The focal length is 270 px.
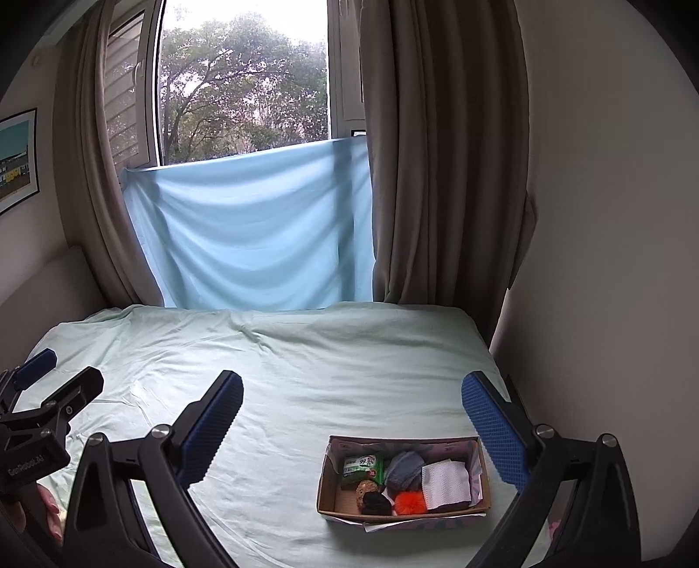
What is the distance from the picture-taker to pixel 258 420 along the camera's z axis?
606 millimetres

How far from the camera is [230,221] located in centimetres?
102.6

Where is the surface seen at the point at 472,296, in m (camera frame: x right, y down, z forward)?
(0.481, -0.009, 0.969)

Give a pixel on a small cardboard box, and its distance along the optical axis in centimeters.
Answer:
(326, 479), 41.0 centimeters

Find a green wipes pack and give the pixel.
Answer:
(361, 466)

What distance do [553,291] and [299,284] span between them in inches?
39.09

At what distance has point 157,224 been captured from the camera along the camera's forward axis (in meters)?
1.02

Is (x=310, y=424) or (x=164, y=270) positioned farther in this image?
(x=164, y=270)

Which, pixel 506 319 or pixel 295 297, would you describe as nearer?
pixel 506 319

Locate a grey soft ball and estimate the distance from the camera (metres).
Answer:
(404,470), 0.416 metres

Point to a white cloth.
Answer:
(447, 483)

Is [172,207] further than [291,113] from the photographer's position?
Yes

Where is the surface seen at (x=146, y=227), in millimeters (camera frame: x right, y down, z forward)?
(-1015, -357, 1021)

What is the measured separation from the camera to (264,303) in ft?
4.04

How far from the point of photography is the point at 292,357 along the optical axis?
31.07 inches

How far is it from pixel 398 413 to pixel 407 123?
0.78m

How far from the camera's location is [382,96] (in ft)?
1.97

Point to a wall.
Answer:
(612,262)

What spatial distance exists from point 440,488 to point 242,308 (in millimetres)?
1143

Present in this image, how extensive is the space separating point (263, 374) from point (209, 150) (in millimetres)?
936

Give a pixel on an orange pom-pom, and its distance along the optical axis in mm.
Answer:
(411, 503), 376 mm

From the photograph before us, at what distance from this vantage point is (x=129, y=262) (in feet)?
3.09

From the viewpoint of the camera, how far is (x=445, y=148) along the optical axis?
70.4cm
